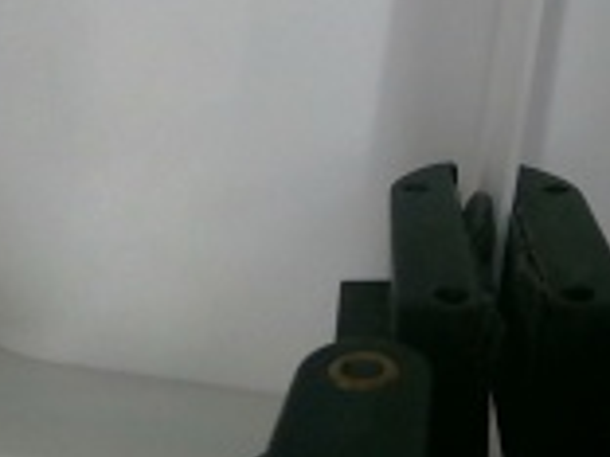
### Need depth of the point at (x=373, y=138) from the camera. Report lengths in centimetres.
17.0 cm

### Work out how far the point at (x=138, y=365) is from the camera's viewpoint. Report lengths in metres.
0.176 m

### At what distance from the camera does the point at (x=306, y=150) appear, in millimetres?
172 mm

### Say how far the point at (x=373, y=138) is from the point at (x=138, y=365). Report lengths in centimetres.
6.6 cm

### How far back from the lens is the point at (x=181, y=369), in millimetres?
176 mm

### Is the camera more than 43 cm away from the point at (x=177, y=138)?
no

